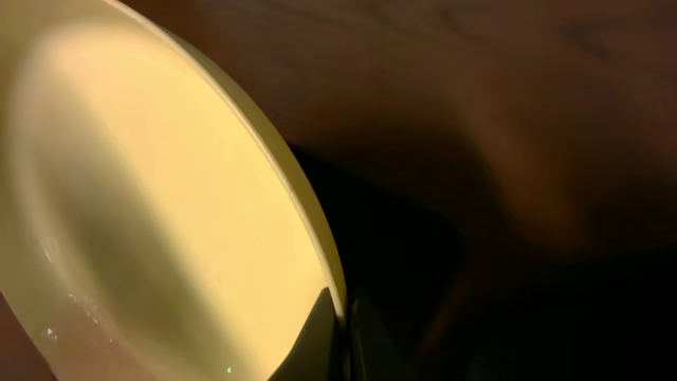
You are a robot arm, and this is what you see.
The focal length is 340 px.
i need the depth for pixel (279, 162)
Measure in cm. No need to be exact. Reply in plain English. The depth of pixel (279, 162) is 8 cm.
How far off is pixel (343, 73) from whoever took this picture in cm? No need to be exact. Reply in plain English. Seen from the camera, pixel (343, 73) lies at a depth of 34 cm.
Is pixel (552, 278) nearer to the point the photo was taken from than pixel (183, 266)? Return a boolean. False
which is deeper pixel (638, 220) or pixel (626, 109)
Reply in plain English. Of pixel (638, 220) and pixel (626, 109), the camera is farther from pixel (626, 109).
